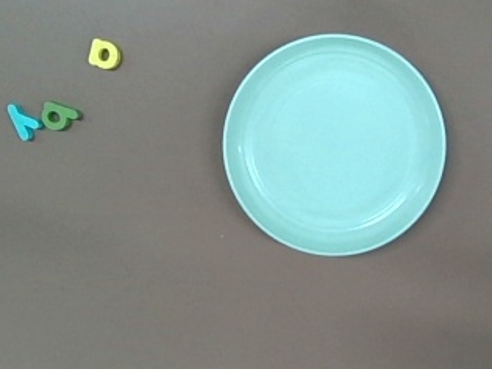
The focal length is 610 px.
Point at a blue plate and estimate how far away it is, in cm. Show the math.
Pixel: (335, 146)
Opposite edges: (224, 145), (445, 145)
Span in the image = 445 - 224 = 221 px
Actual span ≈ 19.9 cm
Depth = focal length × actual span / span in the image = 610 × 19.9 / 221 = 54.9 cm
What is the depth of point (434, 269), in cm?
58.8
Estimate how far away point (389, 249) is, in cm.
58.5
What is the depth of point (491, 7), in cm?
53.5
